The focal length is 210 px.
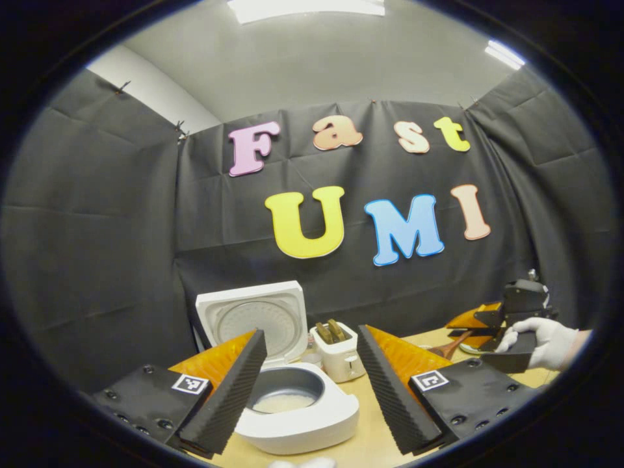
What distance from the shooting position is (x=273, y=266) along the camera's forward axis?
0.909 meters

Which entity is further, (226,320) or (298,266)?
(298,266)

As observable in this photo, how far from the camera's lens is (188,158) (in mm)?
996

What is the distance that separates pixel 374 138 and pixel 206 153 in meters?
0.943

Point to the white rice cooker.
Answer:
(327,420)

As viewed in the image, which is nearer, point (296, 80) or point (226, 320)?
point (226, 320)

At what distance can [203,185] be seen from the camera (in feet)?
3.191

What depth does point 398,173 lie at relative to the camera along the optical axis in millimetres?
930

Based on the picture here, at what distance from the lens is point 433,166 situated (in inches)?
35.97

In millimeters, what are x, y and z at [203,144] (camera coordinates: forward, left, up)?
(1023, 650, 617)

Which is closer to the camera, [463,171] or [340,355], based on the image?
[340,355]

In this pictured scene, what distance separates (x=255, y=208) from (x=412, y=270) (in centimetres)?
81.0

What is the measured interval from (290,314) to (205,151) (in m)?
1.102

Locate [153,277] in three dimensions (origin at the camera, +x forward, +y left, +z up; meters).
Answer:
(0.701, 0.701, -0.219)

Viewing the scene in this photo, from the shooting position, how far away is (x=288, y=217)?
938 millimetres

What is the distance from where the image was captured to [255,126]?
1.024 metres

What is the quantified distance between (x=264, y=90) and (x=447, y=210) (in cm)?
232.2

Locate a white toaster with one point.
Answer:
(337, 350)

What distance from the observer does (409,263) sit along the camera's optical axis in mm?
875
